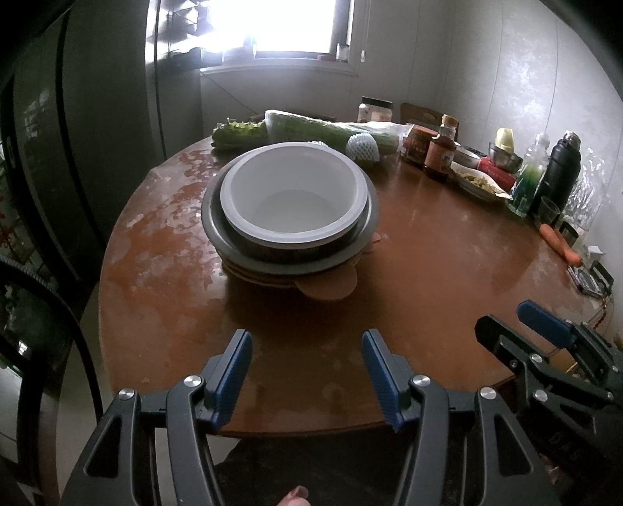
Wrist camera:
Q1. Find the depth of the point at [481, 260].
A1. 0.262 m

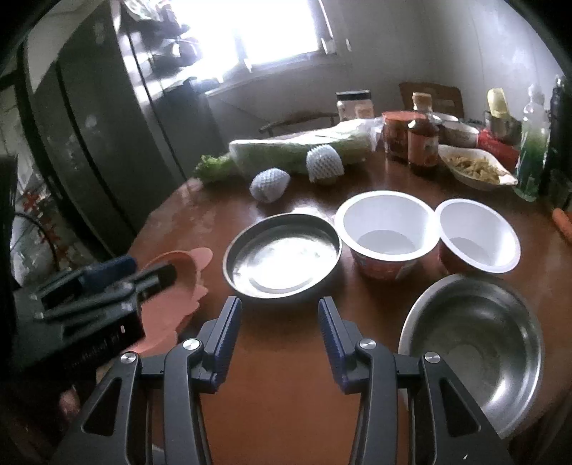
Q2. Find the depth of the point at [246, 223].
A2. 0.348 m

